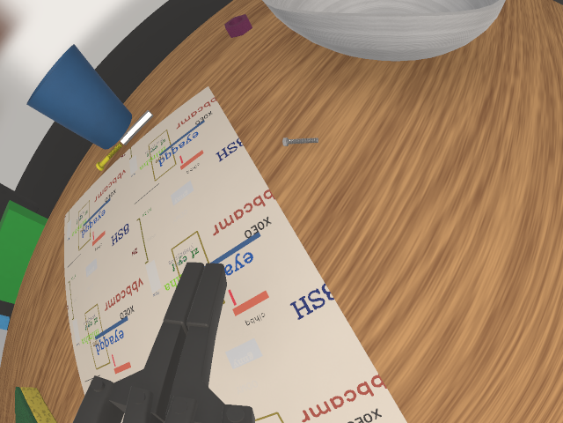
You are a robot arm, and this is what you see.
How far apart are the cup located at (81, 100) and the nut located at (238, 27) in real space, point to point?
About 0.169 metres apart.

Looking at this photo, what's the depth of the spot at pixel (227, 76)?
That's 0.205 metres.

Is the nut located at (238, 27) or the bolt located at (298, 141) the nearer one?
That would be the bolt.

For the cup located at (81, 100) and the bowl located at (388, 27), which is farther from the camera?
That's the cup.

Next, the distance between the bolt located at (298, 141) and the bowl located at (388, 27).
Best guess: 0.080 metres.

